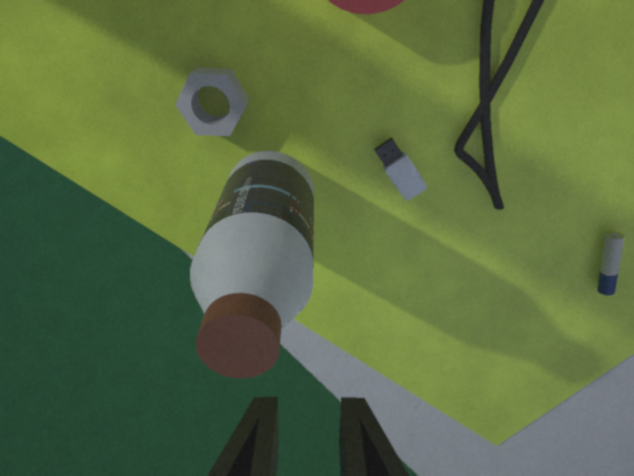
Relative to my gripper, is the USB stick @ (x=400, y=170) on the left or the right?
Right
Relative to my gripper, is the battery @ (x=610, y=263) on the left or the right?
Right
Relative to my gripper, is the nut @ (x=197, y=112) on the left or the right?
Left
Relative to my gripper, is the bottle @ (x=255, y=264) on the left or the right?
Left
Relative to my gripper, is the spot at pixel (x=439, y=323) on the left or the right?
Right
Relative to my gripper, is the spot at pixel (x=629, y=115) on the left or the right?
Right
